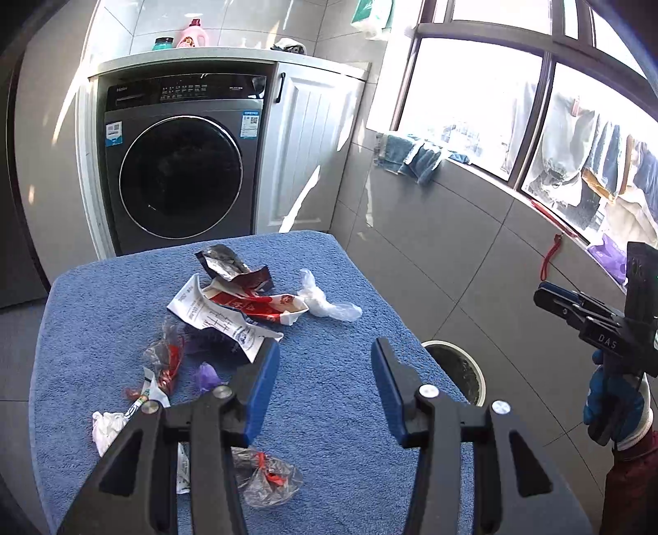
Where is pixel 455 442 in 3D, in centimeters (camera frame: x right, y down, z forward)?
(3.6, 4.6, 5.2)

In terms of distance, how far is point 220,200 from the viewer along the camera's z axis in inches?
35.14

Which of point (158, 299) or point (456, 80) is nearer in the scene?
point (158, 299)

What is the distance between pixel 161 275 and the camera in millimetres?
354

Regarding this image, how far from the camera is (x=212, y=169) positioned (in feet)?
2.614

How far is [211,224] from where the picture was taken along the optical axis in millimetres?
932

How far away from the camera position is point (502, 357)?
0.609 m

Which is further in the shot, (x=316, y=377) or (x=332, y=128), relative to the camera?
(x=332, y=128)

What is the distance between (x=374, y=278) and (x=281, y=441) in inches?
36.83

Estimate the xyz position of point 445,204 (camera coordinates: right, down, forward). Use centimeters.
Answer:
(38.2, -23.2, 71.9)

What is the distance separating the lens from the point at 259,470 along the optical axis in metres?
0.167

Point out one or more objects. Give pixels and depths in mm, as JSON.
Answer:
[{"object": "crumpled white tissue", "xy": [317, 302], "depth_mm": 348}, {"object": "trash bin", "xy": [473, 366], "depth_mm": 603}, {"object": "red wrapper", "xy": [263, 305], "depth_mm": 330}, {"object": "dark foil packet", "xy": [224, 264], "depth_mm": 307}, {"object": "bench", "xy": [337, 395], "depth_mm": 273}, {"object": "blue-towelled worktop", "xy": [329, 268], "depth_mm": 456}]

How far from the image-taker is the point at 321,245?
1.664 ft

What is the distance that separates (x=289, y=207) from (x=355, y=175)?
0.336 metres

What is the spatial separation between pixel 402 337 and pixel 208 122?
866 mm

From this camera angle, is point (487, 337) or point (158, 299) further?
point (487, 337)

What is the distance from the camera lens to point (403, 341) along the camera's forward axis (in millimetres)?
355

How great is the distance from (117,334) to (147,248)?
760 mm
